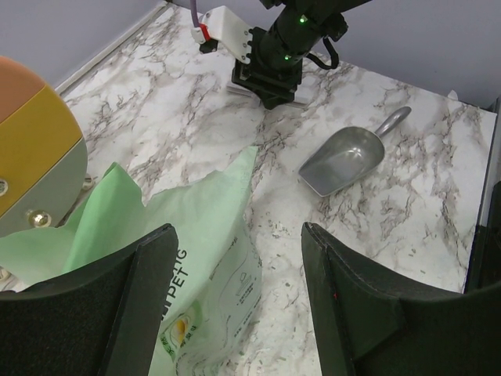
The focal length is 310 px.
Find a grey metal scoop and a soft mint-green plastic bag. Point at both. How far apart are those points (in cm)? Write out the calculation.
Grey metal scoop: at (352, 152), depth: about 49.8 cm
Soft mint-green plastic bag: at (204, 321), depth: about 23.1 cm
Gap across the image: about 25.6 cm
Depth gap = 49.8 - 23.1 = 26.7 cm
Total distance = sqrt(gap across the image^2 + depth gap^2) = sqrt(25.6^2 + 26.7^2) = 37.0 cm
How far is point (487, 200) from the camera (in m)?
0.459
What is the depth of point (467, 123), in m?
0.534
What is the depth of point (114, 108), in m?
0.540
